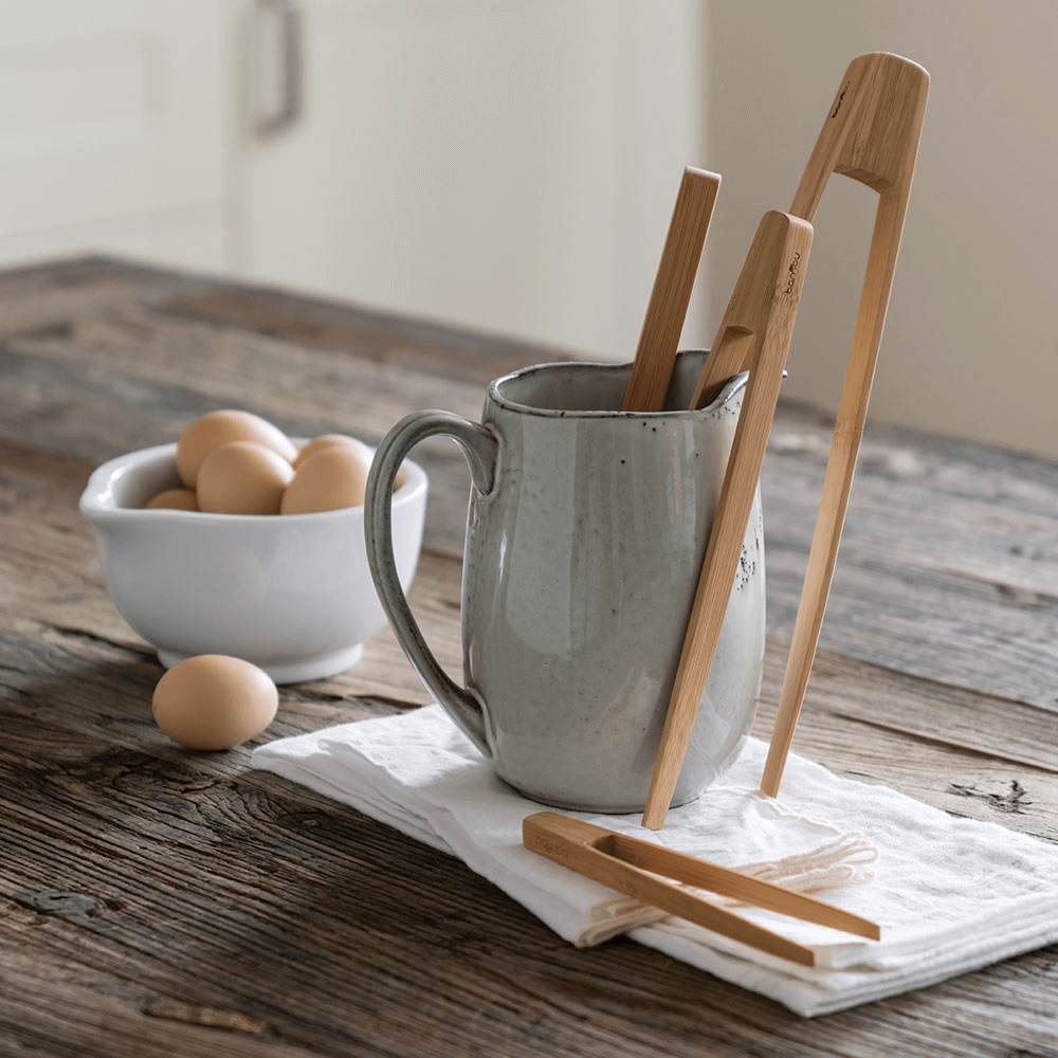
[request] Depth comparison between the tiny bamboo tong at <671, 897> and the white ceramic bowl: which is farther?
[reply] The more distant is the white ceramic bowl.
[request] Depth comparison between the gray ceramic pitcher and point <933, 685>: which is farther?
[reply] The more distant is point <933, 685>.
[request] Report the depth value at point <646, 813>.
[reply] I'd estimate 91.2 cm.
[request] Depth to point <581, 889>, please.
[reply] The depth is 87.3 cm.
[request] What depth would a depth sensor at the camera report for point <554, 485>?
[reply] 90.3 cm.
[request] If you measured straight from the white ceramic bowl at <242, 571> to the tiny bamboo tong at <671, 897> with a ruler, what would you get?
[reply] Roughly 33.4 cm in a straight line.
